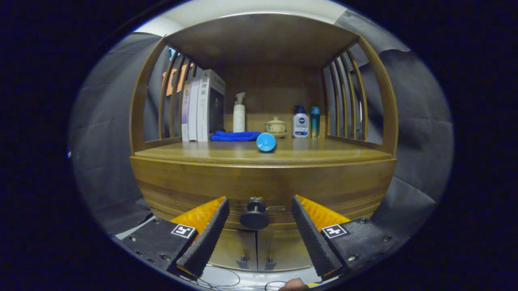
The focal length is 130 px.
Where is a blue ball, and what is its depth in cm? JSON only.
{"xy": [266, 141], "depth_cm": 22.1}
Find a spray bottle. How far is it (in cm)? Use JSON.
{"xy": [239, 113], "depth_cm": 46.7}
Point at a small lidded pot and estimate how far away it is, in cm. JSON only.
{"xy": [276, 126], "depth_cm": 44.2}
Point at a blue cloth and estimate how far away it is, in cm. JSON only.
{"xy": [235, 136], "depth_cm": 39.0}
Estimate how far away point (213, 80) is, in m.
0.369
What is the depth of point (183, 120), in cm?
37.5
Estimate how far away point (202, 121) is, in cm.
37.3
